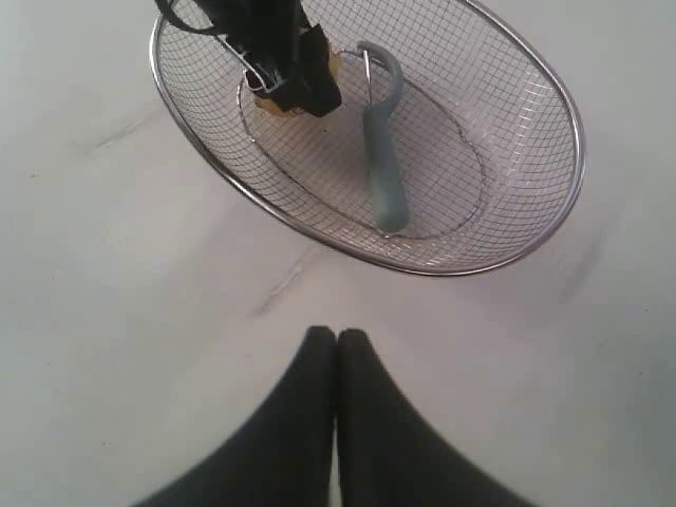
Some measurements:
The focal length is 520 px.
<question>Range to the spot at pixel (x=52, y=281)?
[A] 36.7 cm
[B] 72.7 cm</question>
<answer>[A] 36.7 cm</answer>
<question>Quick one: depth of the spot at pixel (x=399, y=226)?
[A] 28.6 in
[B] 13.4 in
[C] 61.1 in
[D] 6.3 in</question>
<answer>[B] 13.4 in</answer>
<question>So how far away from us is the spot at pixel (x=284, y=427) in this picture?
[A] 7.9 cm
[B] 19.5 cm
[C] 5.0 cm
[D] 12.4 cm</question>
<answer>[A] 7.9 cm</answer>
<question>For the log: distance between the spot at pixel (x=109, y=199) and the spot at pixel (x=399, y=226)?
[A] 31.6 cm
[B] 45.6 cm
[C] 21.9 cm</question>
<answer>[C] 21.9 cm</answer>
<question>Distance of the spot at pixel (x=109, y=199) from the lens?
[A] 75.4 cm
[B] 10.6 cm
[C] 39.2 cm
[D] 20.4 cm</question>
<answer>[C] 39.2 cm</answer>
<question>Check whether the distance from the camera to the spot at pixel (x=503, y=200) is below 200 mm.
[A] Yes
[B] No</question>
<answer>[B] No</answer>
